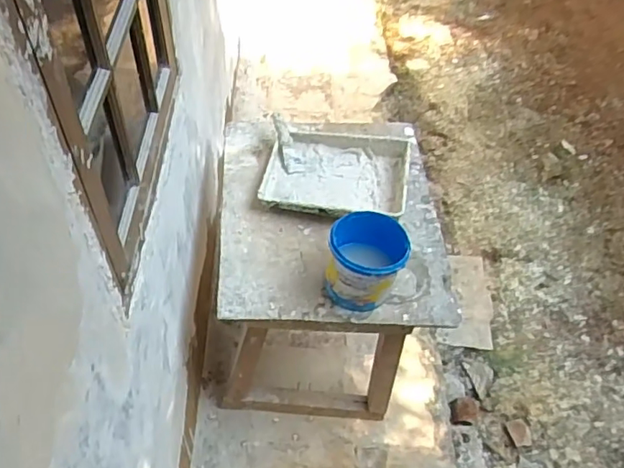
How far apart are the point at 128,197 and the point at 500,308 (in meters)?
1.584

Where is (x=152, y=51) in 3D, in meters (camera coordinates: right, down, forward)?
(-0.327, -0.371, 1.124)

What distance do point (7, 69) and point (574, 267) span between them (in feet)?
7.371

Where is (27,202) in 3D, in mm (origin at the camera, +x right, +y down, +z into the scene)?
(-279, -31, 520)

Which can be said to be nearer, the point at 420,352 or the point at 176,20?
the point at 176,20

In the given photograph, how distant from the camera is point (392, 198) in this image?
4.704 ft

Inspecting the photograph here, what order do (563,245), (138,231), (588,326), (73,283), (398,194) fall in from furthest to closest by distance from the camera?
(563,245)
(588,326)
(398,194)
(138,231)
(73,283)

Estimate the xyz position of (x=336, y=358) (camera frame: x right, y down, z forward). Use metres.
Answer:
(0.075, 0.390, 1.722)

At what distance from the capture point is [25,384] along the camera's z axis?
50.9cm

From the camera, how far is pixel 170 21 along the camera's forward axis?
3.966ft

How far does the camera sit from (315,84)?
8.951 feet

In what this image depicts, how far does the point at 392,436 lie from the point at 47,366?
48.55 inches

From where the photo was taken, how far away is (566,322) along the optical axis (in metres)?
2.126

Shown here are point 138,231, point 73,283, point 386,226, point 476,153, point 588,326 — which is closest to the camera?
point 73,283

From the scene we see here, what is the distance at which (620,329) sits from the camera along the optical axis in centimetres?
211.5

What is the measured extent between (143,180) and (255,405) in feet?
2.735

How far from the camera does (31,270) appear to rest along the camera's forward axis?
0.525m

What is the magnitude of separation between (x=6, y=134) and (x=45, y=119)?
0.328ft

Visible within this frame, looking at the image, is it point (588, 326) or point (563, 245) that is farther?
point (563, 245)

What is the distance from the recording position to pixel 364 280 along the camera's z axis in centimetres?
112.5

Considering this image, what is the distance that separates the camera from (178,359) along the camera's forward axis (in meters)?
1.271

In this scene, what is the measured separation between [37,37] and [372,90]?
2.314 meters
